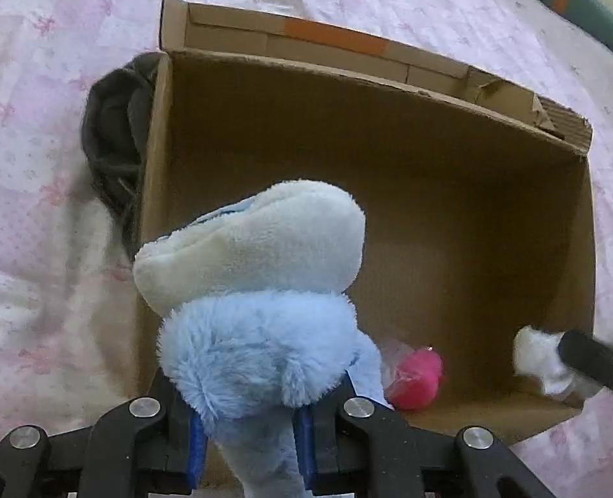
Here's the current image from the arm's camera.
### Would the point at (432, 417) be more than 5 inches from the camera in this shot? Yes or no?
yes

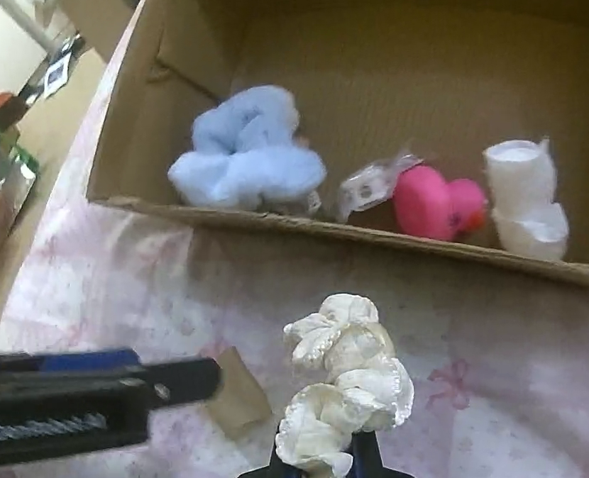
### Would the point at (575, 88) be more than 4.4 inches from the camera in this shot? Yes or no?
yes

